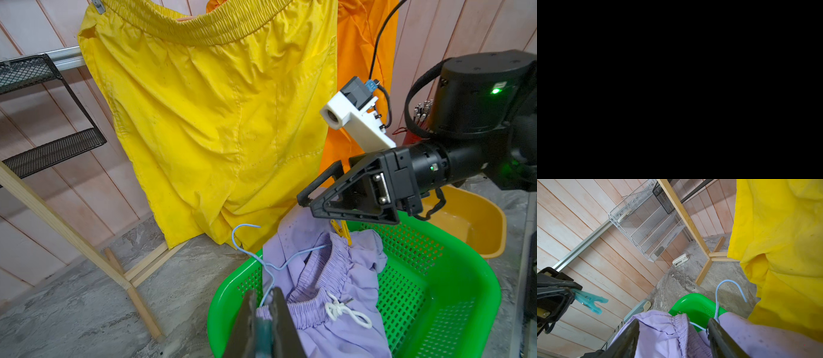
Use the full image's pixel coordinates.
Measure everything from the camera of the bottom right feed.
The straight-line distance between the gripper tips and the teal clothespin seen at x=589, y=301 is 15.2 centimetres.
